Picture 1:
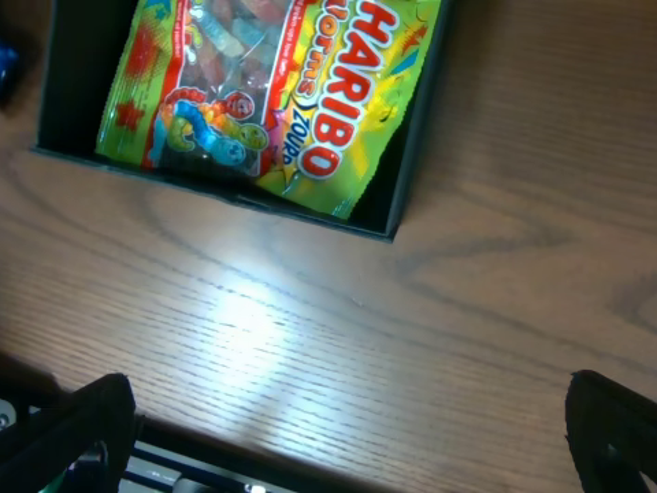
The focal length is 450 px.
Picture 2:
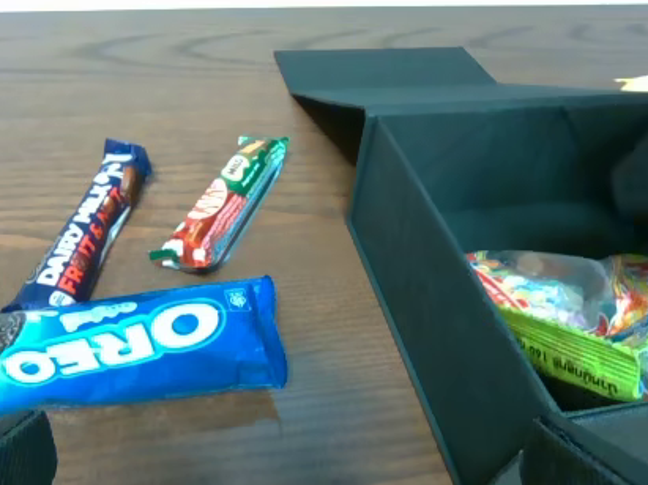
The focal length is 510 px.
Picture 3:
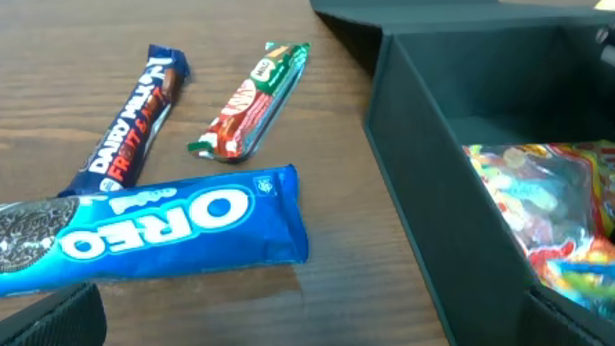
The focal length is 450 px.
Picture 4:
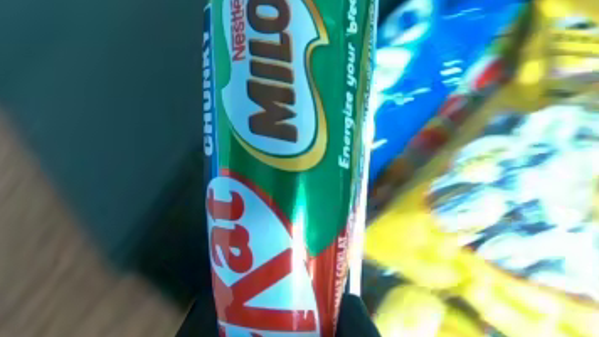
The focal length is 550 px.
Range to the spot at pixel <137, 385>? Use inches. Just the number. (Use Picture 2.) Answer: 8.3
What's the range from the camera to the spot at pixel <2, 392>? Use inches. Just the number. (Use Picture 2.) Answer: 7.5
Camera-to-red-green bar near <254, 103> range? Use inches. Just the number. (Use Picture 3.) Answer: 11.7
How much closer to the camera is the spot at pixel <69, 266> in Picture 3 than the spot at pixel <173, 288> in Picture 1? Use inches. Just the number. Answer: 4.6
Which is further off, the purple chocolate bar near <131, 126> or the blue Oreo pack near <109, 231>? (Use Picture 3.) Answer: purple chocolate bar
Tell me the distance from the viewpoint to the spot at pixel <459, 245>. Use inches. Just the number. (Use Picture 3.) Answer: 8.4
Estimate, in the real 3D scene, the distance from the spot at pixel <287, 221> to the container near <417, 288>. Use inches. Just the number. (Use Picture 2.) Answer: 4.4
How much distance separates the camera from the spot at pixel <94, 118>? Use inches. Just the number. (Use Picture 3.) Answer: 12.2
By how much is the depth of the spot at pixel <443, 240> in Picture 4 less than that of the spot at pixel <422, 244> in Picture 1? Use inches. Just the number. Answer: 3.1
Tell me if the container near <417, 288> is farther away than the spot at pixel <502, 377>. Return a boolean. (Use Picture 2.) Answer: True
